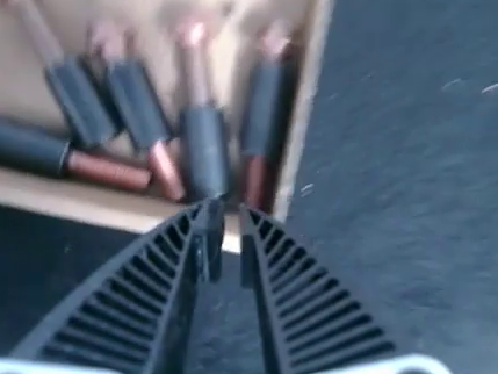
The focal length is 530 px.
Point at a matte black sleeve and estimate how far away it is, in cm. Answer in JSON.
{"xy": [6, 142], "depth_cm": 20.1}
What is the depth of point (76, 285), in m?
0.225
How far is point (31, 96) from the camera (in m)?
0.218
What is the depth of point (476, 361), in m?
0.216
